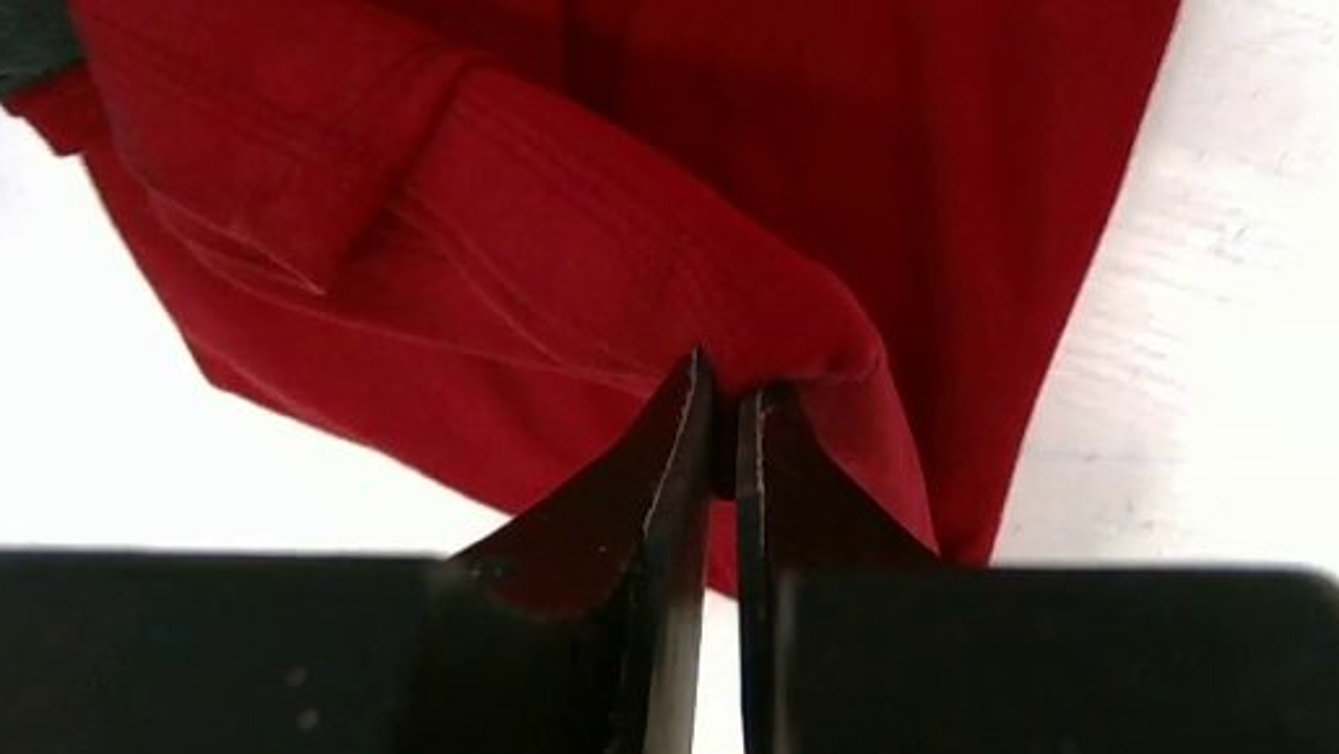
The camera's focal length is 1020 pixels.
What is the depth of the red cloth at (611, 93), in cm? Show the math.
Real size ~ 23.2 cm
Endpoints: (35, 93), (1145, 93)
Apparent size = 1145 - 35 = 1110 px
Depth = focal length * real size / apparent size = 1020 * 23.2 / 1110 = 21.3 cm
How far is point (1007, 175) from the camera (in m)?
0.220
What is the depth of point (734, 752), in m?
0.058
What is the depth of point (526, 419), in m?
0.261
